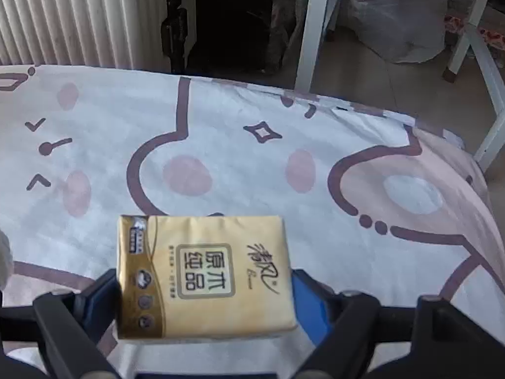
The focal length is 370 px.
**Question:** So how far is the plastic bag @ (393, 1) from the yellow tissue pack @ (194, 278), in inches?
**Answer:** approximately 33 in

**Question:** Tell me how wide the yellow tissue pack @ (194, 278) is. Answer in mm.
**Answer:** approximately 62 mm

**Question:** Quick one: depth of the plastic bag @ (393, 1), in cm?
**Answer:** approximately 68 cm

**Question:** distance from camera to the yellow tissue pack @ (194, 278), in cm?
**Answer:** approximately 12 cm

